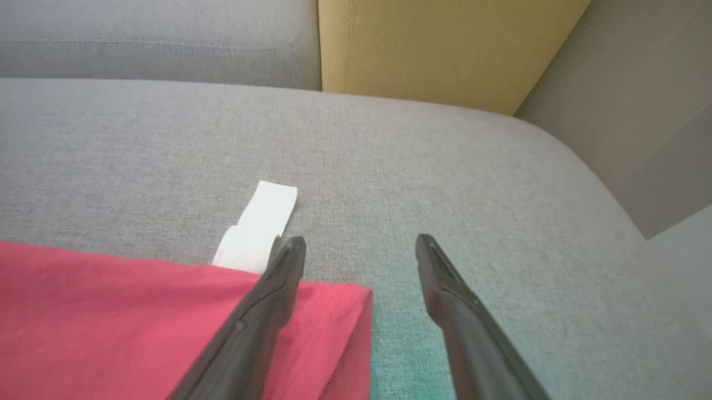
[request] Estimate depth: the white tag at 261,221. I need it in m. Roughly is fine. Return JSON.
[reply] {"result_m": 0.15}
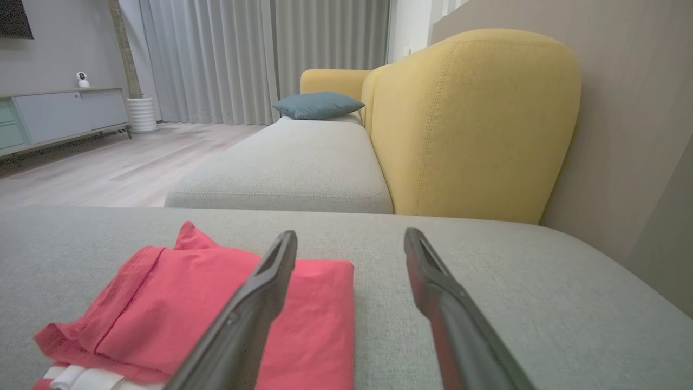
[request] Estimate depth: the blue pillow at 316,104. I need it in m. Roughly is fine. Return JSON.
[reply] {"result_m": 1.62}
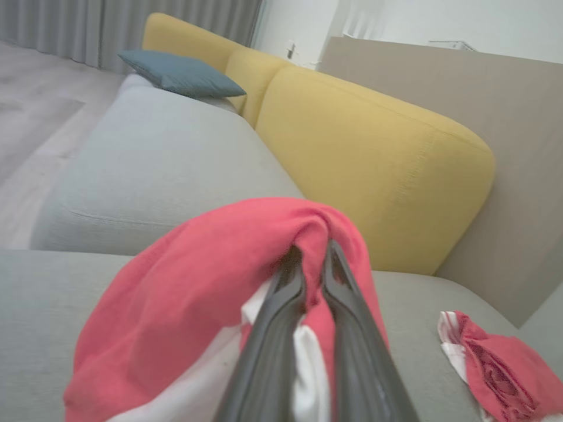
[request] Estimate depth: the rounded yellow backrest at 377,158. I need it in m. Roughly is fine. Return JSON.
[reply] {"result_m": 0.64}
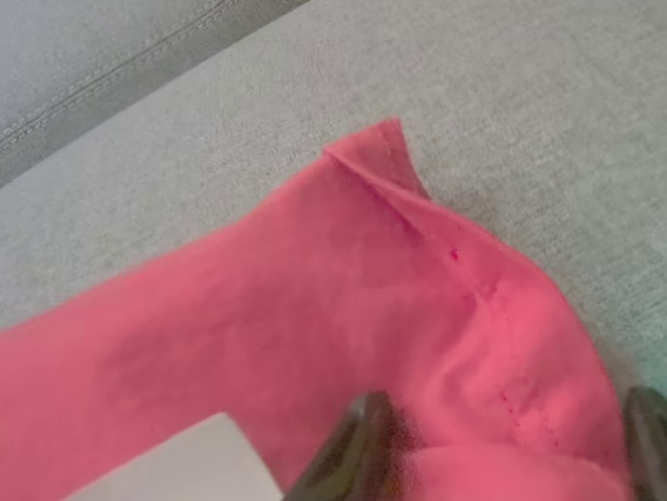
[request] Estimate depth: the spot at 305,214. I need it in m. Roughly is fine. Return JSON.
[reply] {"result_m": 0.13}
